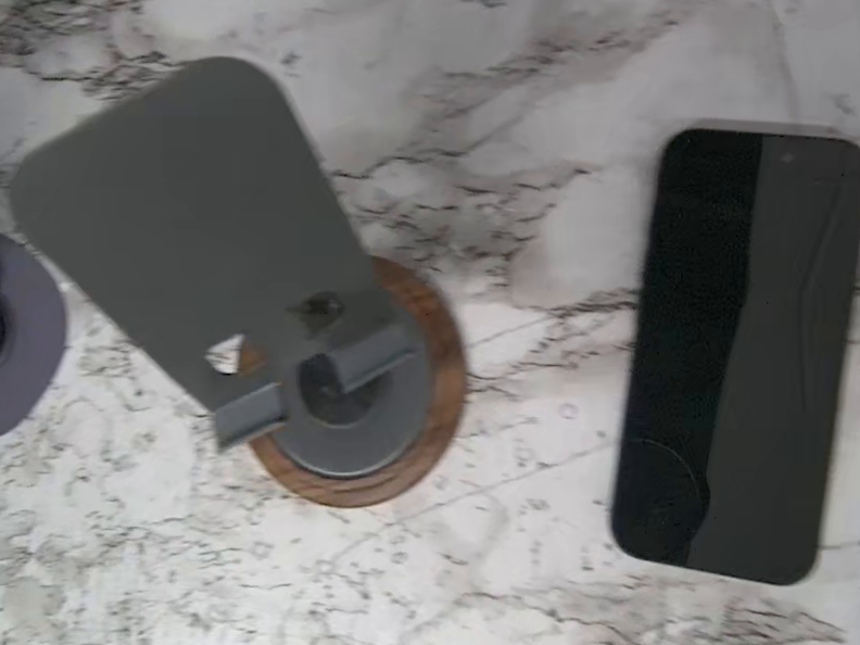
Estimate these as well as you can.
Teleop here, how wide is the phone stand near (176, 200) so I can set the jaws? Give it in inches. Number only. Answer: 2.7
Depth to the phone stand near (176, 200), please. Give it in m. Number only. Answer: 0.175
